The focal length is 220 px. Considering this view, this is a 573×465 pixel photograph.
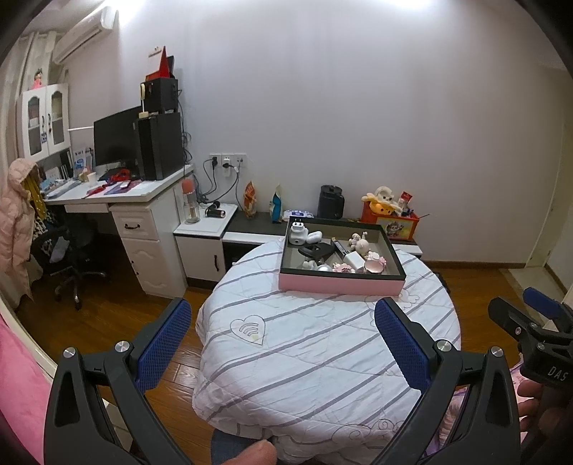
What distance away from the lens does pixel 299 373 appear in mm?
304

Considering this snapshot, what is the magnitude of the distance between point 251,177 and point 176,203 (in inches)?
19.95

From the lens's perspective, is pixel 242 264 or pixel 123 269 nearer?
pixel 242 264

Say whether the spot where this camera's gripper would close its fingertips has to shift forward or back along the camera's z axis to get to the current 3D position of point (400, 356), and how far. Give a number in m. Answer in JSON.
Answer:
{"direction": "back", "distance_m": 0.055}

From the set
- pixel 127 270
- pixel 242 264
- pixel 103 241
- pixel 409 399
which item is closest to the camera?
pixel 409 399

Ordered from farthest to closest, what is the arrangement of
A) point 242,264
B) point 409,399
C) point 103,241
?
point 103,241
point 242,264
point 409,399

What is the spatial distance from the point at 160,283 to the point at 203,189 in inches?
27.18

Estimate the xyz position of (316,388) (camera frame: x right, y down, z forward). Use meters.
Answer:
(0.055, 0.238, 0.278)

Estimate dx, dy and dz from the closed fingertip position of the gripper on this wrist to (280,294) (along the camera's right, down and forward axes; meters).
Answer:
(-0.002, 0.091, 0.327)

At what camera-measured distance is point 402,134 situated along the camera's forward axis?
1133mm

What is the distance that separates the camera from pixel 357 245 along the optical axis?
559mm

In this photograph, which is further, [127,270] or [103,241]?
[103,241]

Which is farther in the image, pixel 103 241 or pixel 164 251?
pixel 103 241

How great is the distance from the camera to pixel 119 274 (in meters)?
1.424

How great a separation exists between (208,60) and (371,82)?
0.991 meters

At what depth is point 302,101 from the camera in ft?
3.635

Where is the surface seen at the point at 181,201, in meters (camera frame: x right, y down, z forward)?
(-0.584, -0.195, 1.193)

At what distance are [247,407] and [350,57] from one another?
5.027 ft

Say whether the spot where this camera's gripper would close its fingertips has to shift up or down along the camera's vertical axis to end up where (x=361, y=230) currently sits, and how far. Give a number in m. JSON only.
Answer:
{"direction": "up", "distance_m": 0.049}

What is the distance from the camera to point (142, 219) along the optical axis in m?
0.961

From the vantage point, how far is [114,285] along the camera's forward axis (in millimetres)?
1315

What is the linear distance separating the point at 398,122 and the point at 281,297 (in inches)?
50.28

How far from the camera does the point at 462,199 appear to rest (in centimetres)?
128.1

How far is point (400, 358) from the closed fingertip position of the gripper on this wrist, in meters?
0.079

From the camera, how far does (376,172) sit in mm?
1287

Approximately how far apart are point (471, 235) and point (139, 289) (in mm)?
2743

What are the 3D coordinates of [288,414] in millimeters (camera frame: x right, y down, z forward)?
(10, 261, 244)
